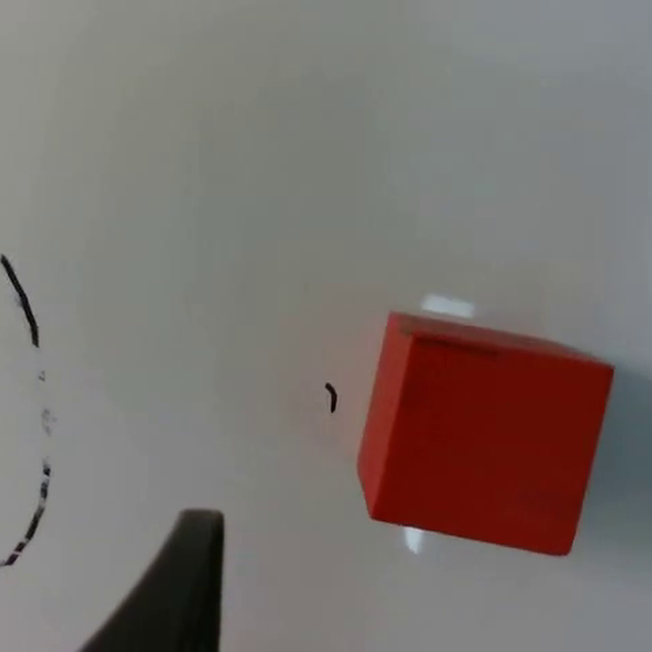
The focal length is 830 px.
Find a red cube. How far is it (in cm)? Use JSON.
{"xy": [484, 431], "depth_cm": 19.8}
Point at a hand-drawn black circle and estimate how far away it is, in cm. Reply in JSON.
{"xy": [21, 299], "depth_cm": 25.7}
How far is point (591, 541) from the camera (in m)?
0.253
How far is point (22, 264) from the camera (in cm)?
25.6
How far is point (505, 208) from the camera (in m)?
0.246
